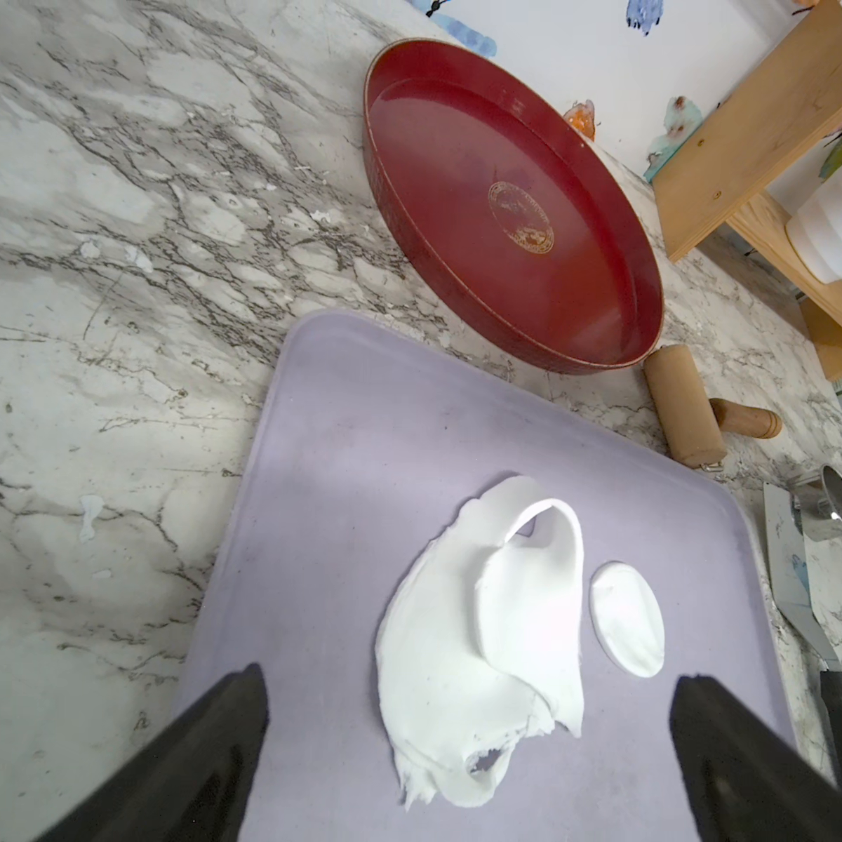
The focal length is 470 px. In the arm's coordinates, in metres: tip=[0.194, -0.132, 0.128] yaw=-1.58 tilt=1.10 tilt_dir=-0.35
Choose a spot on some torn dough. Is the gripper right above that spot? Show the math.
Torn dough: at (443, 694)
Going straight down, the gripper lands at: (299, 709)
Error right in the picture ≈ 0.063 m
Error up in the picture ≈ 0.006 m
Picture right, in the arm's axes = (cos(yaw), sin(yaw)) = (cos(-1.58), sin(-1.58)) = (-0.009, -1.000)
Picture up, in the arm's axes = (-sin(yaw), cos(yaw)) = (1.000, -0.009)
Move = error right × picture right + error up × picture up = 0.063 × (-0.009, -1.000) + 0.006 × (1.000, -0.009) = (0.005, -0.063) m
Goal = tip + move = (0.194, -0.132) + (0.005, -0.063) = (0.199, -0.195) m
Length of the move = √(0.005² + (-0.063)²) = 0.063 m
Lined up (within 0.02 m)? 0.063 ≥ 0.02, so no
